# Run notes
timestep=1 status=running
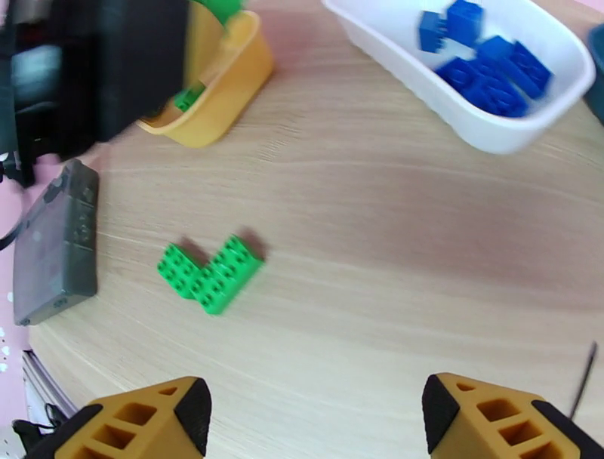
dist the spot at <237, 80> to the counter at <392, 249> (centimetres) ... 20.5
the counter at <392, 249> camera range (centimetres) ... 22.9
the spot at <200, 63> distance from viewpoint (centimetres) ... 10.5
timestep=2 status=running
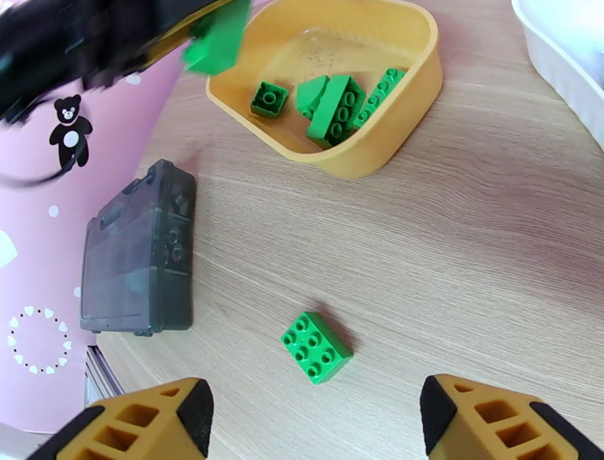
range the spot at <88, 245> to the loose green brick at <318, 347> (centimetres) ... 45.9
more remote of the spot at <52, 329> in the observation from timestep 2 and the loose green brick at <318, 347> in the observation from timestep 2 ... spot at <52, 329> in the observation from timestep 2
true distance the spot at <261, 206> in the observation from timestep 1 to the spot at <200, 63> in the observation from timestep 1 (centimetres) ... 17.5
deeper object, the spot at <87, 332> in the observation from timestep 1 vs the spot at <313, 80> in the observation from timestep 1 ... spot at <87, 332> in the observation from timestep 1
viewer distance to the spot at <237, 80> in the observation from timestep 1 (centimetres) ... 26.5
